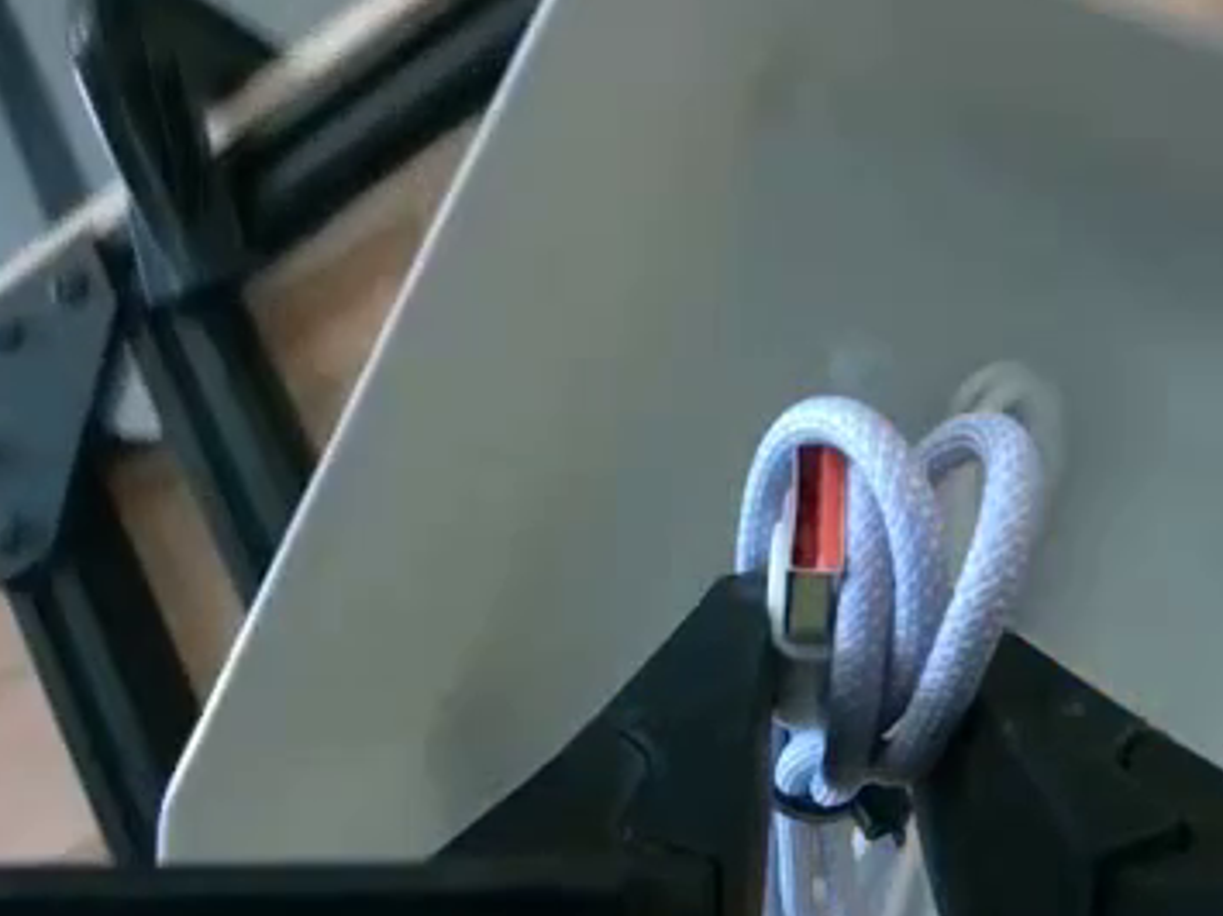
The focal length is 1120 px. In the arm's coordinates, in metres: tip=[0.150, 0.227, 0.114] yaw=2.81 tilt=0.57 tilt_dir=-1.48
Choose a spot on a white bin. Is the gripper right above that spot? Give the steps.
White bin: pixel (859, 170)
Spot straight below the gripper: (840, 631)
Gap right in the picture ≈ -0.014 m
Gap up in the picture ≈ 0.097 m
Picture right, in the arm's axes = (cos(yaw), sin(yaw)) = (cos(2.81), sin(2.81)) = (-0.946, 0.326)
Picture up, in the arm's axes = (-sin(yaw), cos(yaw)) = (-0.326, -0.946)
Move = gap right × picture right + gap up × picture up = -0.014 × (-0.946, 0.326) + 0.097 × (-0.326, -0.946) = (-0.018, -0.096) m
New position = tip + move = (0.150, 0.227) + (-0.018, -0.096) = (0.132, 0.131) m
Length of the move = √((-0.018)² + (-0.096)²) = 0.098 m
Lined up (within 0.02 m)? 0.098 ≥ 0.02, so no
